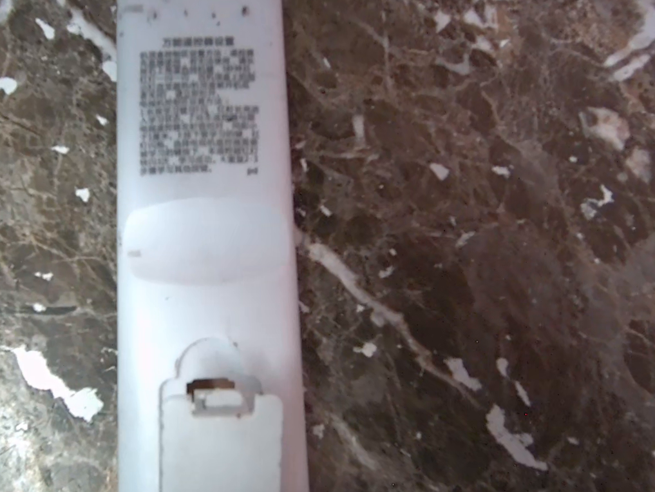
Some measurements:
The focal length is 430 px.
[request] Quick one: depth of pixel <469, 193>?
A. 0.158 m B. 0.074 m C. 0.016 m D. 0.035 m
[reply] A
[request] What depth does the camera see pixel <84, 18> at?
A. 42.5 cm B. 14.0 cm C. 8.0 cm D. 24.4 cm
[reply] B
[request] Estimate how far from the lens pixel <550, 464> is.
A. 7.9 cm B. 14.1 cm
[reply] B
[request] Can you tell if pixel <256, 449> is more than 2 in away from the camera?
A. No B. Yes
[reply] B
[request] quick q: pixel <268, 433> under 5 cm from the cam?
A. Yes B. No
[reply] B
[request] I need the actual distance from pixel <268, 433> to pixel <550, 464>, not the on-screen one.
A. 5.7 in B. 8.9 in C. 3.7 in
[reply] C
